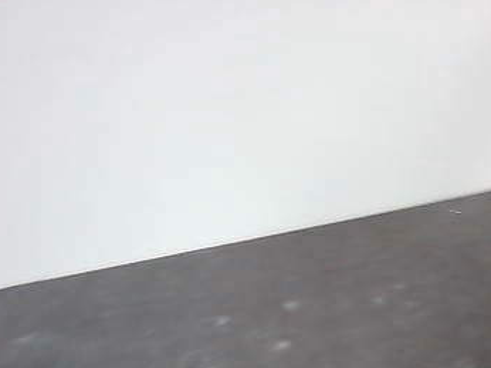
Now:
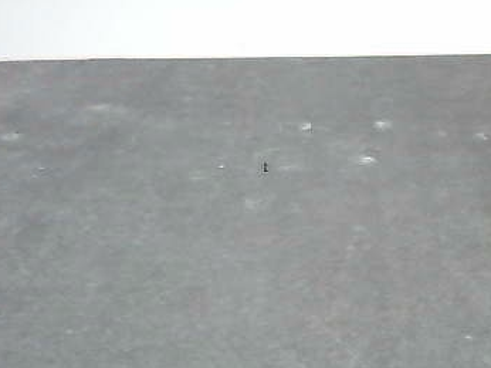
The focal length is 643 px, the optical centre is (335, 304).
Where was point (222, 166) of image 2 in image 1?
out of view
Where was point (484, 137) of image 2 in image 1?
[382, 301]
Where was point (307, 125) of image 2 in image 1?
[223, 319]
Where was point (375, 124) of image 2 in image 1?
[284, 306]
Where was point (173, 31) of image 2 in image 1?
[86, 248]
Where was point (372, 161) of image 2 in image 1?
[287, 346]
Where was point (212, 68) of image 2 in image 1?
[127, 275]
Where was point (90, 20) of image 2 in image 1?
[4, 253]
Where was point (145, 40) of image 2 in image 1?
[60, 260]
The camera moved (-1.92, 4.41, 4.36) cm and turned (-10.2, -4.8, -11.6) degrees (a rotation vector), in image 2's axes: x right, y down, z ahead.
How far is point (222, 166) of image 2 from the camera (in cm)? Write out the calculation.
Same point in image 1: out of view, so can't triangulate
Estimated depth ≈ 47.4 cm
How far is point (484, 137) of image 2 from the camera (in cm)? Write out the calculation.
Same point in image 1: (382, 301)
Lens distortion: small
Corrected for the turn = (382, 301) rotated by (10.2, 4.8, 11.6) degrees = (449, 201)
Parallax in y = 201 − 137 = 64 px
Pixels from centre = 201 − 304 = -103 px
Depth = (focal length × move down − pixels from centre × move ahead) / parallax = (643 × 4.41 − (-103) × 4.36) / 64 = (2835.63 − (-449.08)) / 64 = 3284.71 / 64 = 51.3 cm
